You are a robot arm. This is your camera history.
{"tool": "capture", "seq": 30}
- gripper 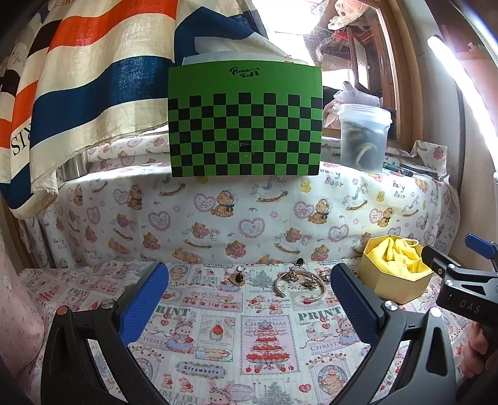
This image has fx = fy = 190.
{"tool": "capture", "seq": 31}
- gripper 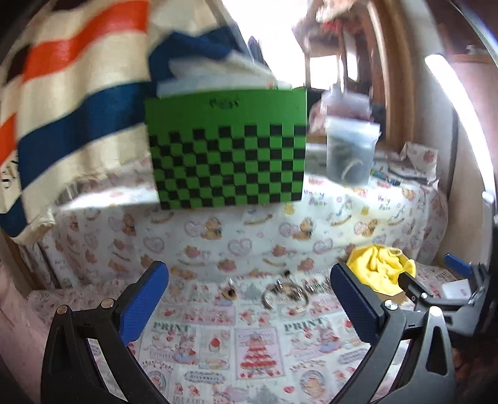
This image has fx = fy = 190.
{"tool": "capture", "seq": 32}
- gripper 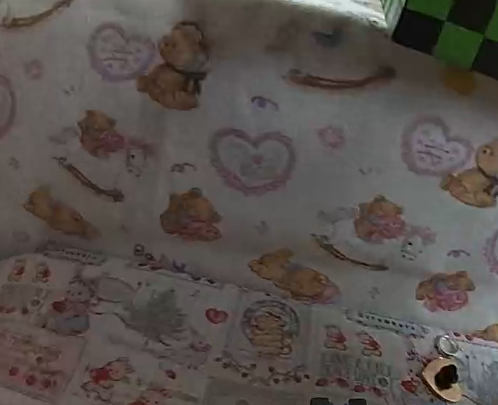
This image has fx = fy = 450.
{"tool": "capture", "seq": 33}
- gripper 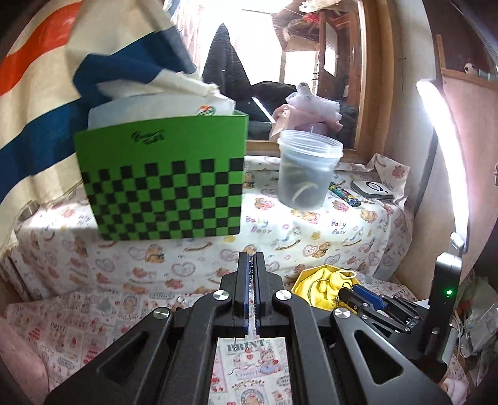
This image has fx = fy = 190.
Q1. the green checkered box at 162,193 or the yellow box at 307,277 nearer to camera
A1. the green checkered box

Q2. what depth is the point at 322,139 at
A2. 0.239 m

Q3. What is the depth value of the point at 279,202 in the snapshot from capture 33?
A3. 0.283 m

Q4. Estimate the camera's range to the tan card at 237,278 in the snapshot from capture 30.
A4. 0.245 m

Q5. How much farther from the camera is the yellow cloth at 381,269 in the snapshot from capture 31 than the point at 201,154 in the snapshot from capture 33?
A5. 0.088 m

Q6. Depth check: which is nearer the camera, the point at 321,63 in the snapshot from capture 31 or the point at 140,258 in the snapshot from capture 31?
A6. the point at 140,258 in the snapshot from capture 31

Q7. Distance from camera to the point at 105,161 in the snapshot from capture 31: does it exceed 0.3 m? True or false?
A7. false

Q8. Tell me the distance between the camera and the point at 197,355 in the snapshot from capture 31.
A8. 0.169 m

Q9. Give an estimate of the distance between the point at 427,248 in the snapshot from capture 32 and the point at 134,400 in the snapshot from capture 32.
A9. 0.145 m

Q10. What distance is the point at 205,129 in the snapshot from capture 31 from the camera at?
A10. 0.178 m

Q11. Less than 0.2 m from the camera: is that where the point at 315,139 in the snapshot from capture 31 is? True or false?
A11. false

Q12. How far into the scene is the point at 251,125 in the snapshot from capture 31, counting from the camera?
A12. 0.181 m

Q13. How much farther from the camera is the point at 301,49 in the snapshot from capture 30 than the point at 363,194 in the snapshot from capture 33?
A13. 0.795 m

